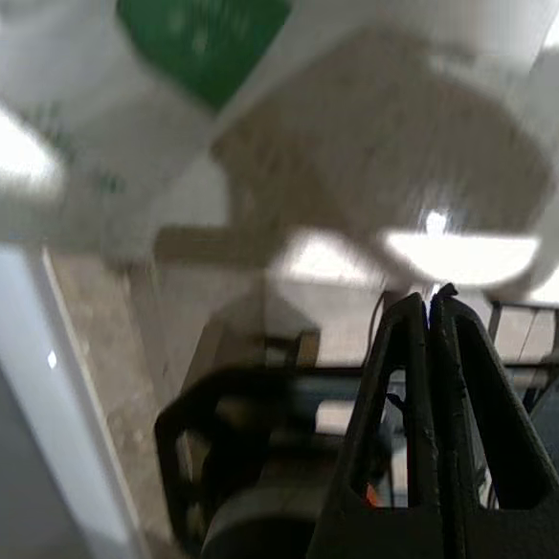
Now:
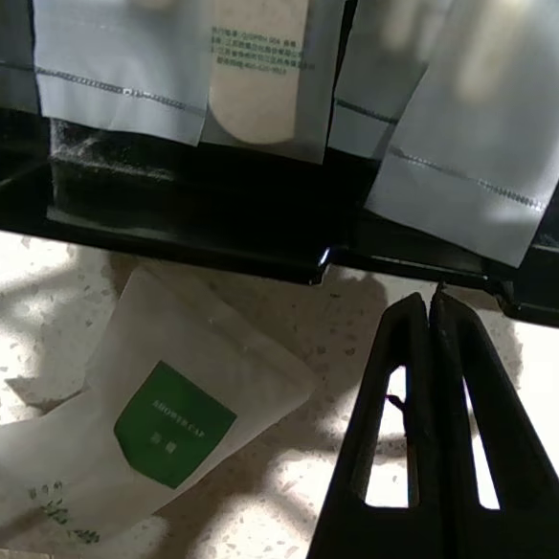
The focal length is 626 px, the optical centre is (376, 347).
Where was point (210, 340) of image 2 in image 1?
out of view
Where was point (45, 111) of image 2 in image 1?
out of view
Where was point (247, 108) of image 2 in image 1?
out of view
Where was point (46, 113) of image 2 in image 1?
out of view
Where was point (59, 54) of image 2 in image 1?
out of view
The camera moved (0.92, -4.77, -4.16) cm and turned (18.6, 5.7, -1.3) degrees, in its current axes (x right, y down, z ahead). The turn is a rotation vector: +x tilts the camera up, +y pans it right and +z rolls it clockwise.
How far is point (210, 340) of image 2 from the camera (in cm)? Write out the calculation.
In image 1: out of view, so can't triangulate
Estimated depth ≈ 17.9 cm
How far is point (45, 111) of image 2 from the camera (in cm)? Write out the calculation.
In image 1: out of view, so can't triangulate
Estimated depth ≈ 15.3 cm
